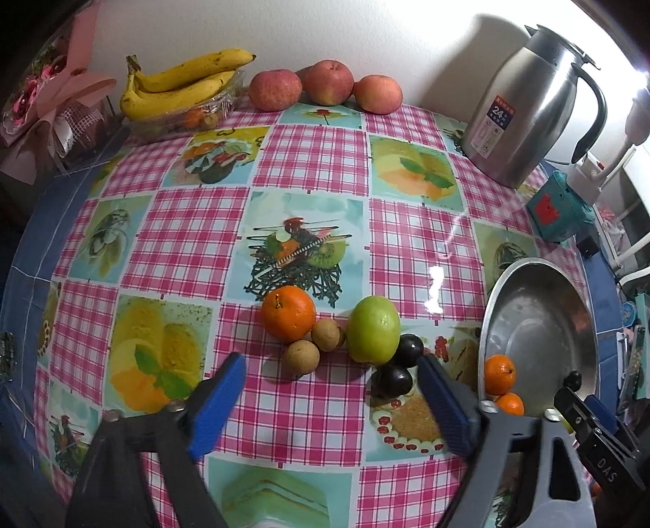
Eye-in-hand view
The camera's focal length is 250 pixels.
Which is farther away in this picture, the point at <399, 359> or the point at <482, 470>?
The point at <399, 359>.
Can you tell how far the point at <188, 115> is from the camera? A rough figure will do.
244 mm.
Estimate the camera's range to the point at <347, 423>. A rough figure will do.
168 mm.
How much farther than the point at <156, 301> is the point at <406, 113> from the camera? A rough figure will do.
138 mm.
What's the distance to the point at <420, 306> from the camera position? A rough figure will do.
207 mm.
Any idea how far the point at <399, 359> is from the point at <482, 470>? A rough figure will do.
134 mm.
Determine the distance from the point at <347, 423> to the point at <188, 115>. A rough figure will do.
408 mm.
